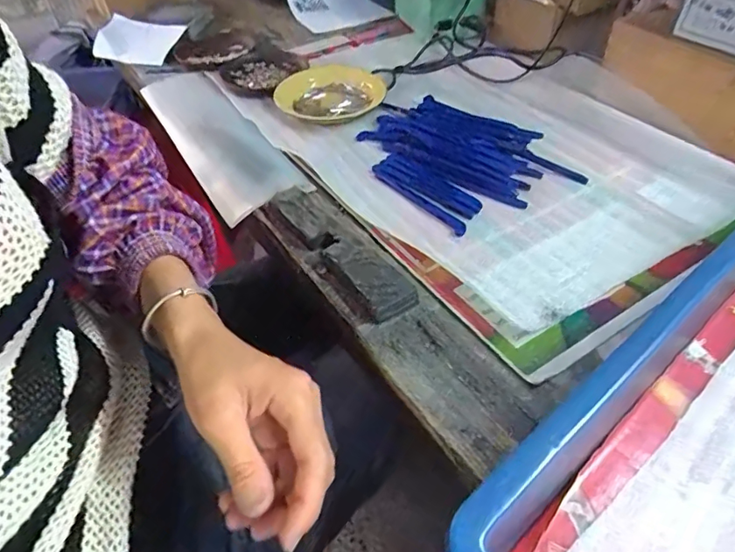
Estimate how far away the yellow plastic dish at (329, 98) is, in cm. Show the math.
Edges: (273, 100), (386, 85)
Actual size ≈ 14.1 cm
Apparent size = √((386 - 273)² + (100 - 85)²) = 114 px
Focal length ≈ 510 px
Distance from the camera = focal length · actual size / apparent size = 510 · 14.1 / 114 = 63.1 cm
